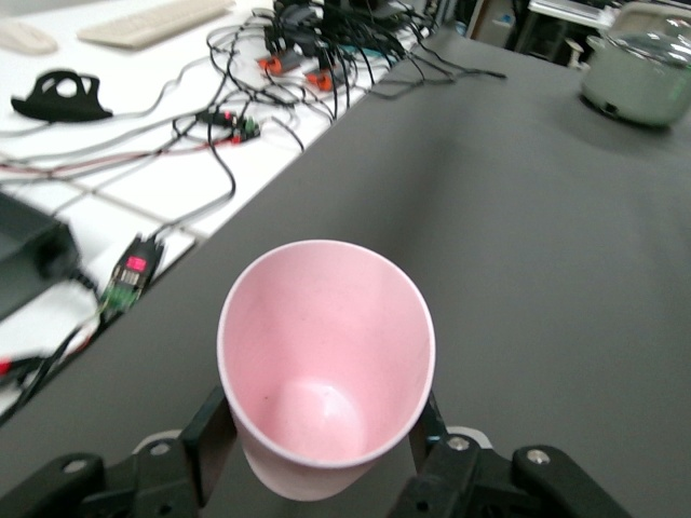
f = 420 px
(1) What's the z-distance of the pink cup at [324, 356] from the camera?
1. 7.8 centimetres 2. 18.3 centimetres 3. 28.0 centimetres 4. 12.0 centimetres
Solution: 2
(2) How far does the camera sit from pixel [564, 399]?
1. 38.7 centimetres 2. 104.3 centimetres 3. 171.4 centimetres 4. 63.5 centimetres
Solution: 1
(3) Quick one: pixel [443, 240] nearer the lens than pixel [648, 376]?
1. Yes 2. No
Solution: 2
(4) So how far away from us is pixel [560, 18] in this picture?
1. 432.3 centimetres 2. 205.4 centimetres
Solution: 2
